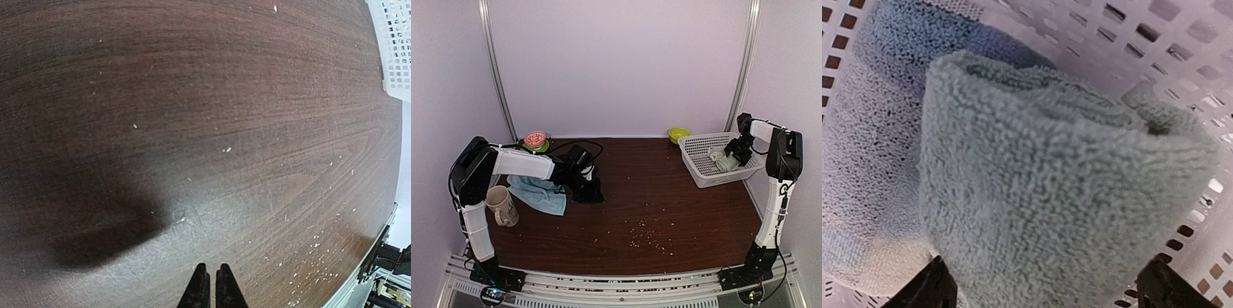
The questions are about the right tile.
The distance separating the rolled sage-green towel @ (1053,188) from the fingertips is 1.9 inches.
